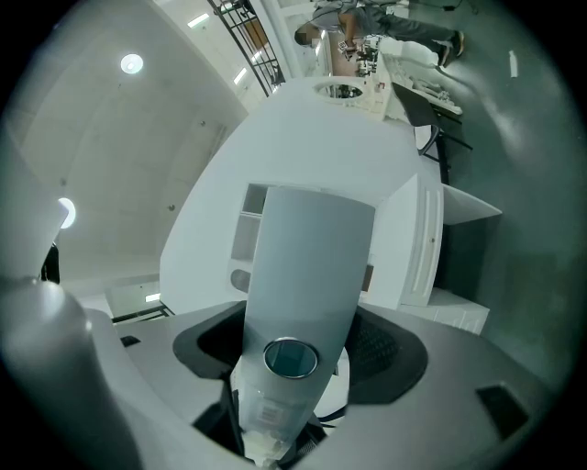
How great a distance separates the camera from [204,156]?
3469 millimetres

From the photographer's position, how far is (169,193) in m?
2.748

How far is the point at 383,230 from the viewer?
855 mm

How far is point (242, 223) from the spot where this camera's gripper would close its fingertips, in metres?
1.164

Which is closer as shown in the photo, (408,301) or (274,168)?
(408,301)

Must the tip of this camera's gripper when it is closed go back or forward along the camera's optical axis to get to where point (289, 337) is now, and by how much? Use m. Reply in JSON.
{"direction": "back", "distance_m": 0.026}

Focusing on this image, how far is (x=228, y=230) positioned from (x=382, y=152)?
1.663m

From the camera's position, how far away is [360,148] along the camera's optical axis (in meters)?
1.072

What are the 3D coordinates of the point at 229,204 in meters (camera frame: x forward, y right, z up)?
(1.411, -0.700, 0.338)

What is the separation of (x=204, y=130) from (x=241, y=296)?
477.9 cm

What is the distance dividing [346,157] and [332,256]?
4.302ft

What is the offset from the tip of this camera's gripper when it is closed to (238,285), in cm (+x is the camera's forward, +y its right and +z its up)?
(95.5, -44.7, -35.7)

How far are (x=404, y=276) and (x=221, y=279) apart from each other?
1.520 metres

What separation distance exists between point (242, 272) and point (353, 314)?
43.45 inches

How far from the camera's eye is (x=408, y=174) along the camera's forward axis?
92.8 centimetres

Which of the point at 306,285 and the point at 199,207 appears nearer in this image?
the point at 306,285

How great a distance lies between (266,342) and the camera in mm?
81

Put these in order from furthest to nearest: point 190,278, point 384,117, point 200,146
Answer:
point 200,146
point 190,278
point 384,117

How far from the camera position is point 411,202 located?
0.533 metres

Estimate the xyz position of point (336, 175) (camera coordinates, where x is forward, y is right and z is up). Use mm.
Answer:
(1098, 358, 506)

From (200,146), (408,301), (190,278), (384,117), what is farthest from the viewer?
(200,146)

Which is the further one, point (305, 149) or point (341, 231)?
point (305, 149)

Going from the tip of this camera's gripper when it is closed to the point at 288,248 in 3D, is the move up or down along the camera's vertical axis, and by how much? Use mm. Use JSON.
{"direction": "up", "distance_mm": 45}

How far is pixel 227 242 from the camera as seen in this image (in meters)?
1.355

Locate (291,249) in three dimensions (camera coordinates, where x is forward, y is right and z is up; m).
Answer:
(0.083, -0.002, -0.008)

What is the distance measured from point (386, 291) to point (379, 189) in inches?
30.85

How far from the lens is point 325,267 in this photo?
0.270 feet
